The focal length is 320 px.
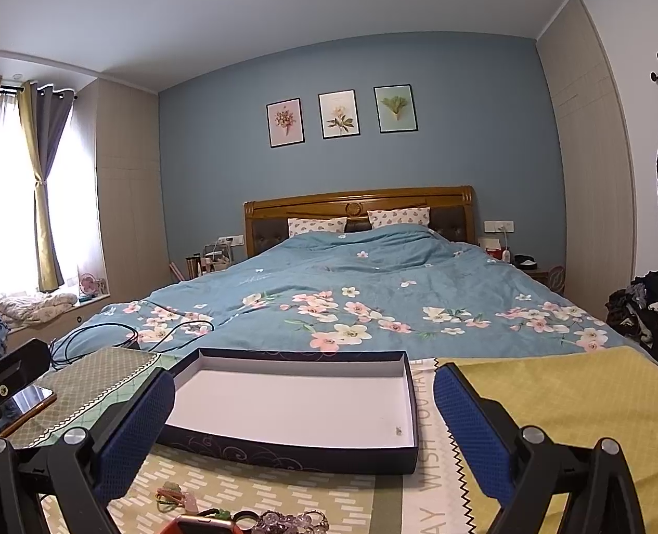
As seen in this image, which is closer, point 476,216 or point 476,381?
point 476,381

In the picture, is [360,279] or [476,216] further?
[476,216]

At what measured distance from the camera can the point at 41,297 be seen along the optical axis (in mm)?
1603

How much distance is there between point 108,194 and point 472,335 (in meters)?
2.689

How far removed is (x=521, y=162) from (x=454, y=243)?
97.7 cm

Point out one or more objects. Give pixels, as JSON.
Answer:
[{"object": "phone", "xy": [30, 402]}]

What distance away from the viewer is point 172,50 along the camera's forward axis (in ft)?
6.349

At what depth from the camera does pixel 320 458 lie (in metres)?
0.226

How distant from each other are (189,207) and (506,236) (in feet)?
9.052

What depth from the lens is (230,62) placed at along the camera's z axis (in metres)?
2.403

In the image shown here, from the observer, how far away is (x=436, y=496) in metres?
0.188

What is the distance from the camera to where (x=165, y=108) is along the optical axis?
2.657m

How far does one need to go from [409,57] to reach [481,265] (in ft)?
6.075

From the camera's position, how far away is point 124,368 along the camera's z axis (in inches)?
16.56

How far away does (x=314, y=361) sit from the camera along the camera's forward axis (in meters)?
0.410

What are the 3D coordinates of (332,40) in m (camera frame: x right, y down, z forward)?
(0.070, -1.945, 2.237)

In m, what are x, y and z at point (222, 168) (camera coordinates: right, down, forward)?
(-0.923, -0.882, 2.628)

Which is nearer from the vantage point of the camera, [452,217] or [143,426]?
[143,426]
